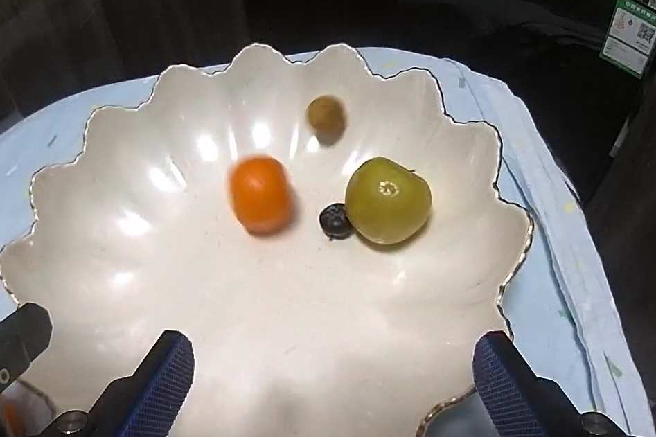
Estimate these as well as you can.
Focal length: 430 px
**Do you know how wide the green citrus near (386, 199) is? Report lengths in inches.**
1.9 in

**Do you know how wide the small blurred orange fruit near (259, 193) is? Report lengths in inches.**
1.5 in

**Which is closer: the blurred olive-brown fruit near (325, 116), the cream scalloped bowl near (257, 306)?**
the cream scalloped bowl

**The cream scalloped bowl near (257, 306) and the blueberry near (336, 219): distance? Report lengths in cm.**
6.8 cm

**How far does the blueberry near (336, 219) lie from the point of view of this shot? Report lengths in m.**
0.251 m

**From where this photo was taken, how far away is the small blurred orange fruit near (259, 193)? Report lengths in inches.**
9.4 in

